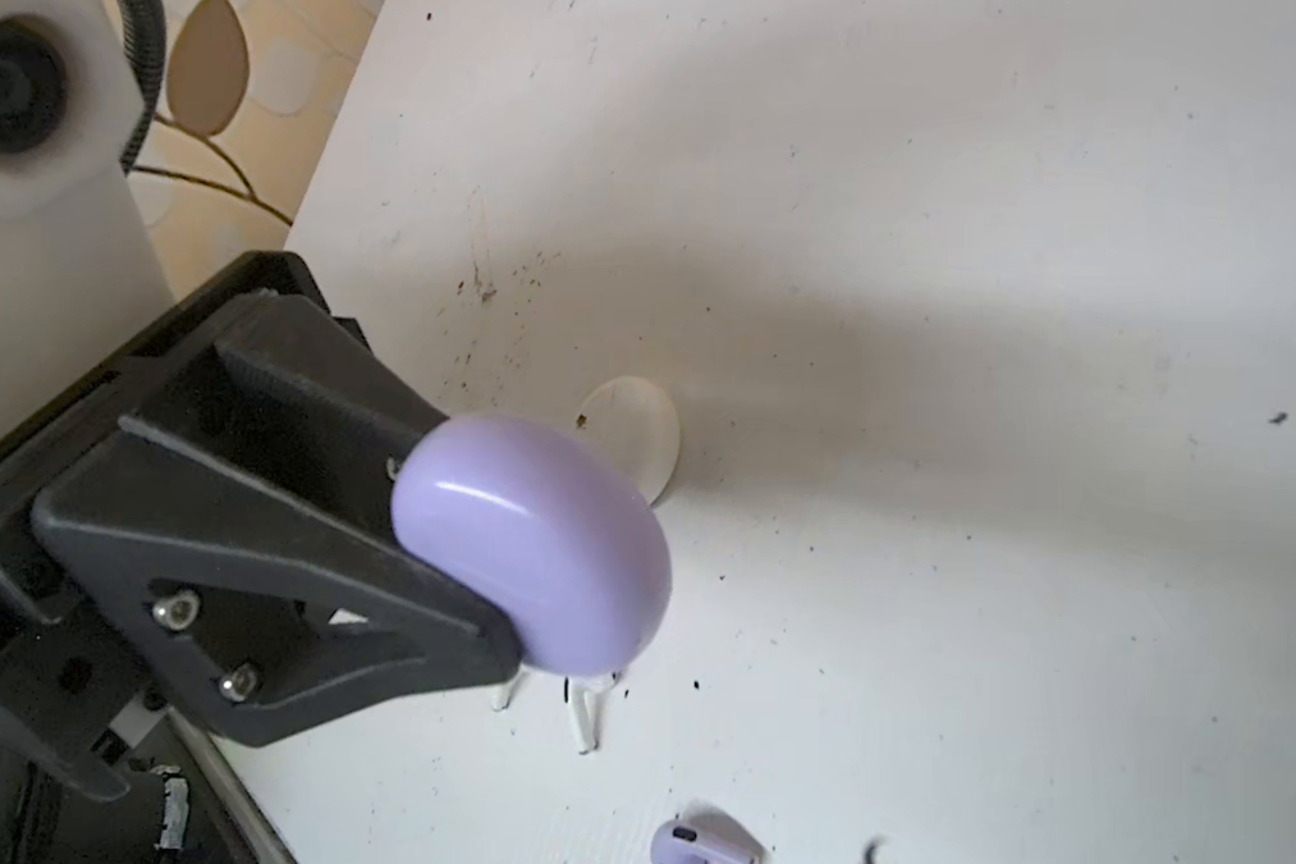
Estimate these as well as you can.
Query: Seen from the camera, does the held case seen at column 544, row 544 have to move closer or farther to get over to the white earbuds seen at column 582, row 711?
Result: Farther
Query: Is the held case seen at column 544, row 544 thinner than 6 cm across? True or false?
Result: True
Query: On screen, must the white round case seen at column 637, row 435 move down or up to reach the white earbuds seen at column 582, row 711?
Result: Down
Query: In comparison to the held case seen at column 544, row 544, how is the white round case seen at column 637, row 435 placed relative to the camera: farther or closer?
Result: Farther
